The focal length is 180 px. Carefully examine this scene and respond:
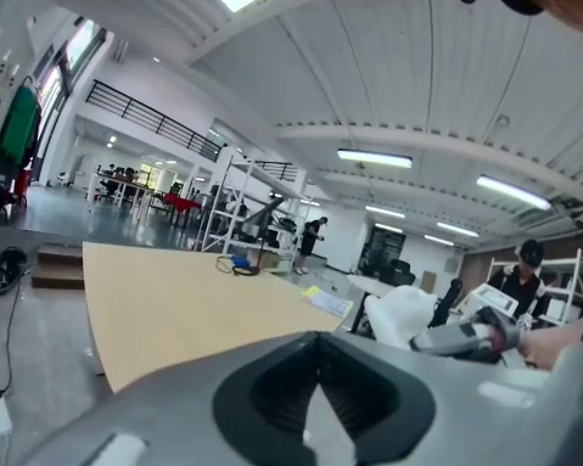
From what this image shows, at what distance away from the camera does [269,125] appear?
316.4 centimetres

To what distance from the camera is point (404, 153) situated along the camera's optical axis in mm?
2558

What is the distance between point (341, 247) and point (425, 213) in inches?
95.88

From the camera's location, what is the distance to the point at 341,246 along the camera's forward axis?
15.748 ft

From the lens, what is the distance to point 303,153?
4041mm

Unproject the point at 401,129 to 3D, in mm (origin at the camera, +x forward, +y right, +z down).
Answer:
(2047, 1424, -1416)

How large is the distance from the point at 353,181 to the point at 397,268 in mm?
2595

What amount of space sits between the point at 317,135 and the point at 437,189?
2.722m

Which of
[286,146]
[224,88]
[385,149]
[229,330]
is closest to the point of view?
[229,330]

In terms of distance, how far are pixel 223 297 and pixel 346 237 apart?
4424mm

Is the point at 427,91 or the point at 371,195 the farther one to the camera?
the point at 371,195

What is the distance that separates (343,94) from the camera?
188.7cm

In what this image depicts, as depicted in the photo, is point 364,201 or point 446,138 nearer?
point 446,138

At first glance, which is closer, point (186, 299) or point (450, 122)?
point (186, 299)

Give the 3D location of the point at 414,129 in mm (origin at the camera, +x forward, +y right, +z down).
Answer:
(1931, 1557, -1384)

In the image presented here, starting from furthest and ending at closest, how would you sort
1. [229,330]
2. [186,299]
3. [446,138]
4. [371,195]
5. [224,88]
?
[371,195] > [224,88] > [446,138] > [186,299] > [229,330]

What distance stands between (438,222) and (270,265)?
4.186 meters

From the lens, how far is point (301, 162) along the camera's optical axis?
415.7 cm

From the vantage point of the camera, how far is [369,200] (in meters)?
4.522

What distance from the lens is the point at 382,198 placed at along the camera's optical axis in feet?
14.492

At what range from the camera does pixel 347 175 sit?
14.069 feet

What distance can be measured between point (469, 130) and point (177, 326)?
290.9 cm

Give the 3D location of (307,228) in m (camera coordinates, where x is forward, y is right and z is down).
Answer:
(4.056, 0.346, -0.111)
